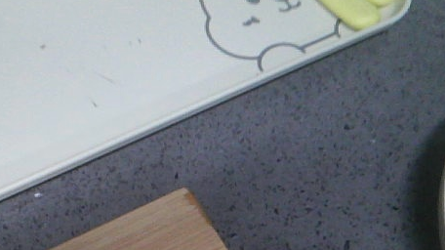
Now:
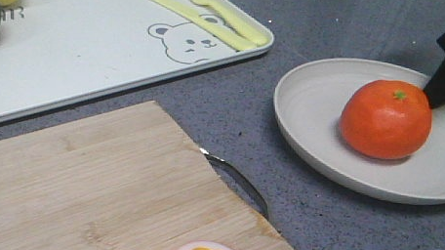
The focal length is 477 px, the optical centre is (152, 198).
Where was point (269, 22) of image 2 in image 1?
out of view
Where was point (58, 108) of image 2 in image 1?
[1, 200]
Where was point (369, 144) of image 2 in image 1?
out of view
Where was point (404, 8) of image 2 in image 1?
out of view
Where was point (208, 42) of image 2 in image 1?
out of view
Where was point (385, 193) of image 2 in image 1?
out of view
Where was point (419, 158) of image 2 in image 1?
out of view
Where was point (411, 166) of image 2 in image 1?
out of view
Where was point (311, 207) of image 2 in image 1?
out of view
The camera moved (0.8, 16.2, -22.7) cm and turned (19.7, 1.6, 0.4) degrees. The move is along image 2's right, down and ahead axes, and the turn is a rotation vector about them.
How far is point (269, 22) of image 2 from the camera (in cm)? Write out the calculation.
In image 1: out of view, so can't triangulate
Depth ≈ 60.1 cm
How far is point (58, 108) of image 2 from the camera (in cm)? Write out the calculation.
In image 1: (1, 200)
Lens distortion: small
Corrected for the turn = (1, 200) rotated by (-19.7, -1.6, -0.4) degrees = (-24, 373)
Shift in y = 373 − 108 = 265 px
Pixels from centre = 373 − 198 = 175 px
Depth = (focal length × move down − pixels from centre × move ahead) ÷ shift = (477 × 16.2 − 175 × (-22.7)) ÷ 265 = (7727.4 − (-3972.5)) ÷ 265 = 11699.9 ÷ 265 = 44.2 cm
